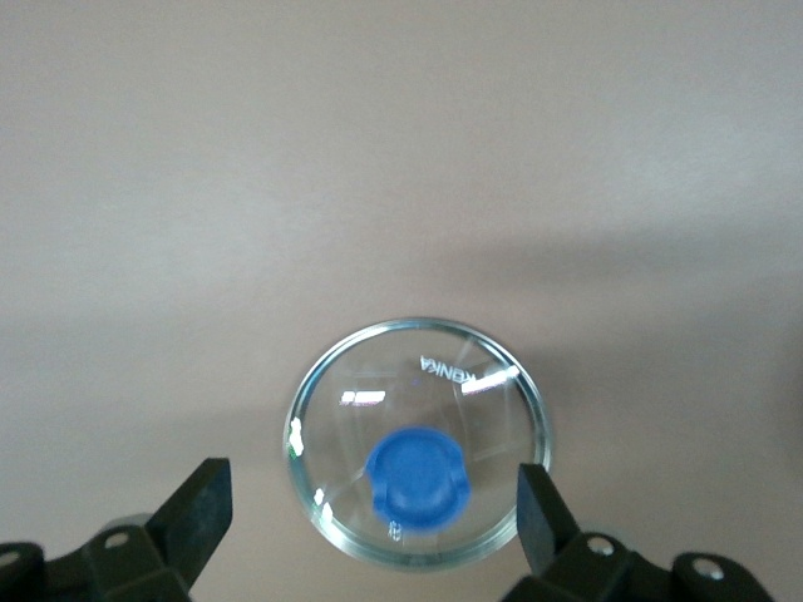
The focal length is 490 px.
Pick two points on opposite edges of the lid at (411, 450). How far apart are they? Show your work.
Real span ≈ 17.6 cm
Edges: (359, 557), (472, 329)
Apparent span = √((472 - 359)² + (557 - 329)²) = 254 px
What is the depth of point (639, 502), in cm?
32.6
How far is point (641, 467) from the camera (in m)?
0.323
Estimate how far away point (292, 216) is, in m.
0.307
